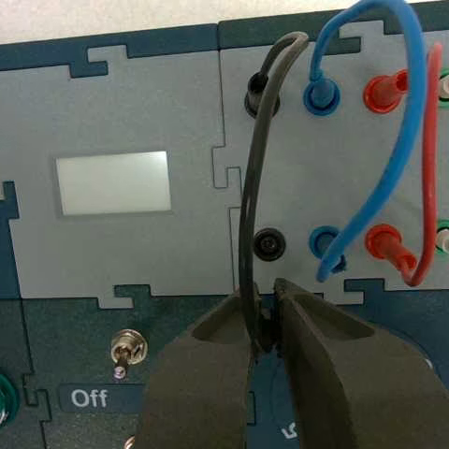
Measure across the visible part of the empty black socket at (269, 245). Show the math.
Physical span ≈ 1.4 cm
Opposite edges: (269, 228), (269, 261)
Span in pixels = 261 - 228 = 33 px
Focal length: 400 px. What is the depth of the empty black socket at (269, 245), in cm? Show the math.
Distance from the camera = focal length · physical span / span in pixels = 400 · 1.4 / 33 = 17.0 cm
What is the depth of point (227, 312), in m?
0.105
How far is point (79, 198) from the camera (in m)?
0.172
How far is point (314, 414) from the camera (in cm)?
10.1
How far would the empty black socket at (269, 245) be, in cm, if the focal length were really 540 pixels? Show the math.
Distance from the camera = focal length · physical span / span in pixels = 540 · 1.4 / 33 = 22.9 cm
